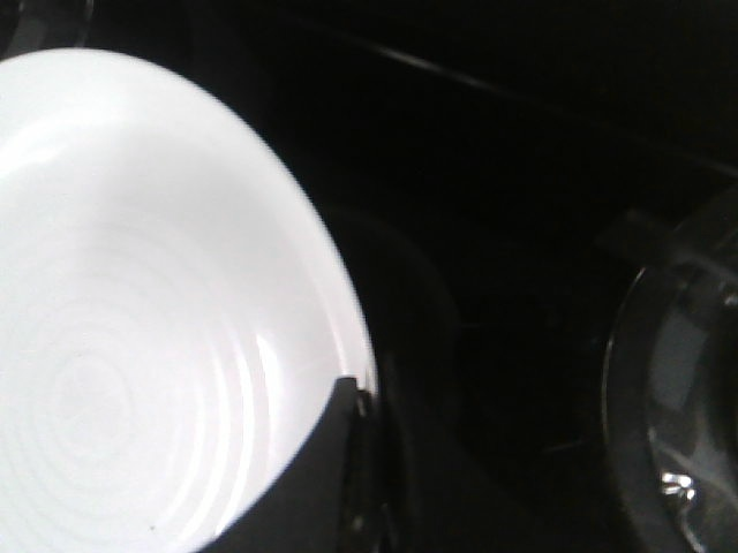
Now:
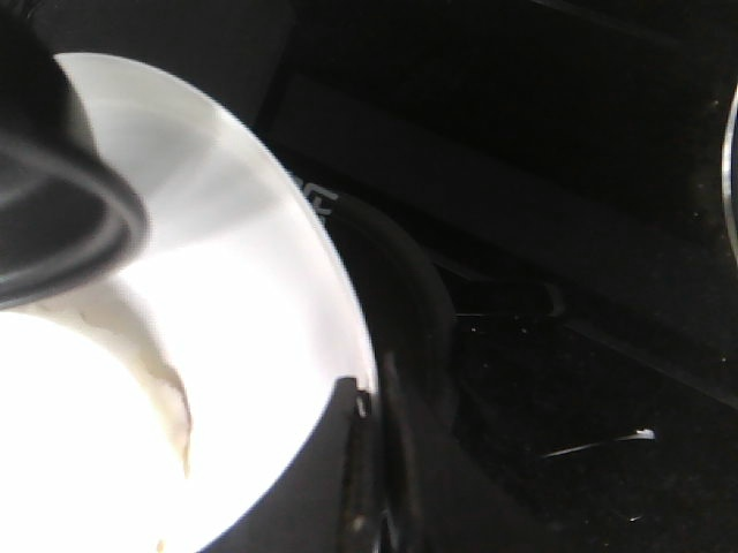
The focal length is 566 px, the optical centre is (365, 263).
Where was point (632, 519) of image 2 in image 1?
out of view
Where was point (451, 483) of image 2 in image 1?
on the gripper
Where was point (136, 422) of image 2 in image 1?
out of view
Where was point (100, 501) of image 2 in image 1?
out of view
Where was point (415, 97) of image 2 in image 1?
hidden
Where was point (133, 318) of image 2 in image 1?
out of view
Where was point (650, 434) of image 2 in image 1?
out of view
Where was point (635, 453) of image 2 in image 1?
out of view
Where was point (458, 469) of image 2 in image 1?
on the gripper
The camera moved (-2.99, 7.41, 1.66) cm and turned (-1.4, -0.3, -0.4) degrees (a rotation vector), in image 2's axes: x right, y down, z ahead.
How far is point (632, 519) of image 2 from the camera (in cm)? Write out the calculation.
Match in image 1: out of view, so can't triangulate
Estimated depth: about 17.8 cm
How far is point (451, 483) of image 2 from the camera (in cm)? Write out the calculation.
Match in image 1: it moves with the camera, so can't triangulate
Estimated depth: about 7.5 cm
